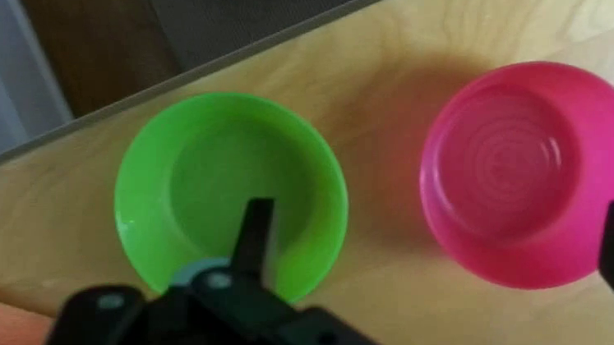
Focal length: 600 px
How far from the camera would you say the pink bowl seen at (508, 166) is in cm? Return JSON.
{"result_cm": 34.2}
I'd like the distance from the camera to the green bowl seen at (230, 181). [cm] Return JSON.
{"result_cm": 35.4}
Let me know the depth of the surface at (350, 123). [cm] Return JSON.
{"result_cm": 34.9}
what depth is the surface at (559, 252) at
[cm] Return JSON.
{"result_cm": 32.7}
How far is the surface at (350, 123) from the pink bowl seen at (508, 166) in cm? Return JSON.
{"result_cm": 9.4}
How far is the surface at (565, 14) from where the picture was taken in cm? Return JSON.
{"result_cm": 33.6}
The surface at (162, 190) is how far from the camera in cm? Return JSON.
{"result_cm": 34.9}
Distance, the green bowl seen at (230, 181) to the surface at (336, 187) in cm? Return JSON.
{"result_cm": 6.7}
